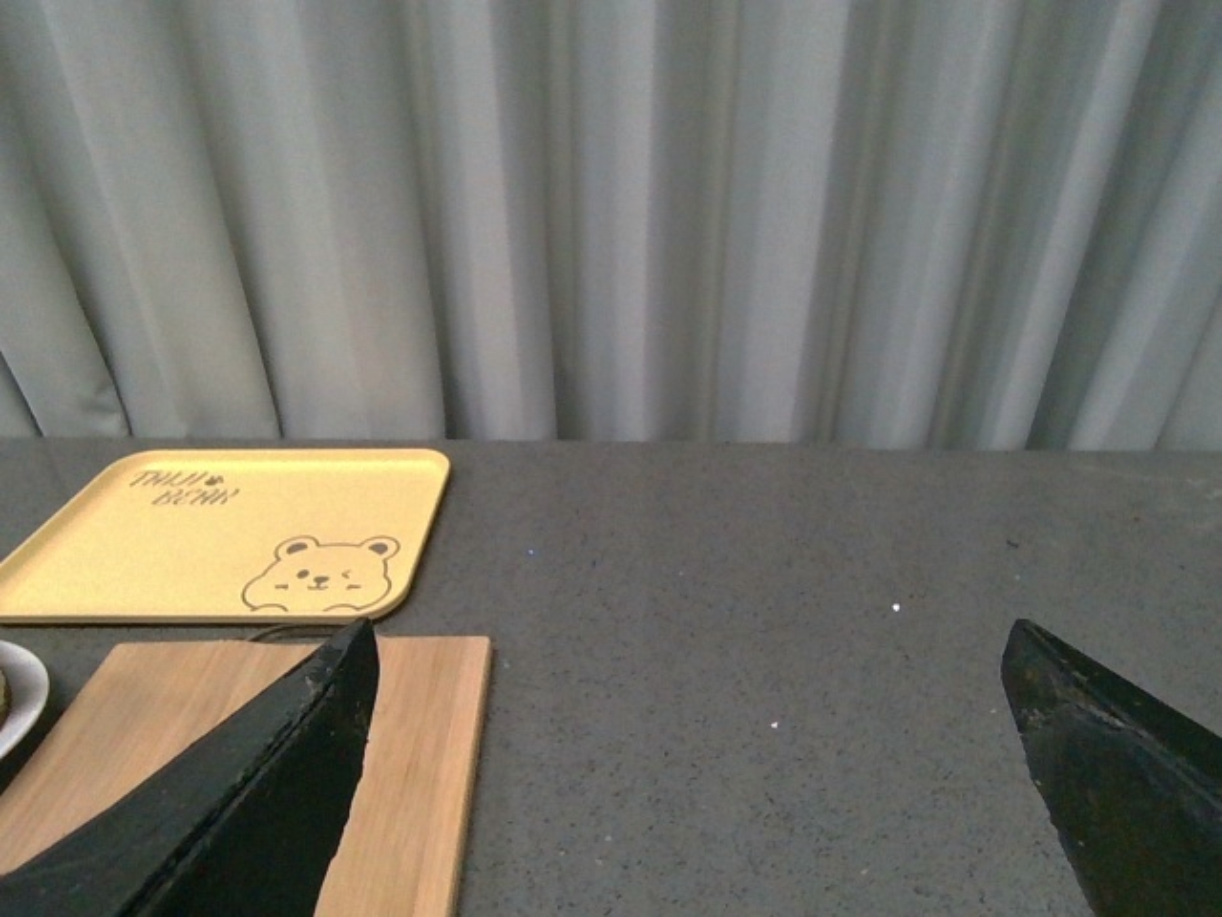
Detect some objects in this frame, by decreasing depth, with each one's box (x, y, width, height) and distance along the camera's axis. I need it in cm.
1. gray curtain: [0, 0, 1222, 449]; 66.2 cm
2. yellow tray: [0, 449, 449, 176]; 61.1 cm
3. white plate: [0, 642, 50, 116]; 45.5 cm
4. wooden cutting board: [0, 638, 491, 279]; 35.8 cm

